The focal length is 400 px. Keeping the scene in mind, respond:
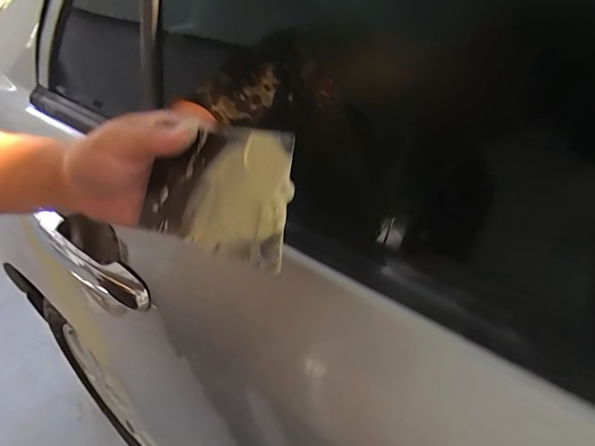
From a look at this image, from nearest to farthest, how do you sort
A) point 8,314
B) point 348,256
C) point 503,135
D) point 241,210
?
point 241,210
point 348,256
point 503,135
point 8,314

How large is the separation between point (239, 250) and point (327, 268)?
0.257 feet

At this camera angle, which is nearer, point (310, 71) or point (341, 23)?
point (341, 23)

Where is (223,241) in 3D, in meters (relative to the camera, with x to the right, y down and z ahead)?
(-0.045, 0.011, 0.247)

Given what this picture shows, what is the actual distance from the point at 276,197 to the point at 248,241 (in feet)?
0.12

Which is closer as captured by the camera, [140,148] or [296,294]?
[140,148]

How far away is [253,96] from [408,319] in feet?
1.20

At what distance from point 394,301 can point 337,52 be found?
29.6 centimetres

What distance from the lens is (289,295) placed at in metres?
0.39

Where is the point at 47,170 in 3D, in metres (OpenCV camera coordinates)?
(-0.179, -0.038, 0.292)

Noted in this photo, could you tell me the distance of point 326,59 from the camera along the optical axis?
0.47 m

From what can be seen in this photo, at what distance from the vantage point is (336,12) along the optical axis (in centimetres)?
37.1

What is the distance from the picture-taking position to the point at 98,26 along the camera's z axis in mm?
971

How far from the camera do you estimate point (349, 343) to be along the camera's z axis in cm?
38.4

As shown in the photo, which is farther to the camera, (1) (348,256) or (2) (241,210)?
(1) (348,256)

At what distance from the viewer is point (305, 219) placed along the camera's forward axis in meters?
0.31

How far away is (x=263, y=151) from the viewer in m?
0.22

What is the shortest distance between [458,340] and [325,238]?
0.11 metres

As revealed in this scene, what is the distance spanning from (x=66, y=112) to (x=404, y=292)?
43.4 cm

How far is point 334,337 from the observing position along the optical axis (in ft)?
1.28

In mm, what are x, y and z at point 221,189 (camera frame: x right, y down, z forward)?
(-45, -20, 243)

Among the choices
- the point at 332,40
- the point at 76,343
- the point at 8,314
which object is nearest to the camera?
the point at 332,40

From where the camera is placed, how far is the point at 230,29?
0.68 meters
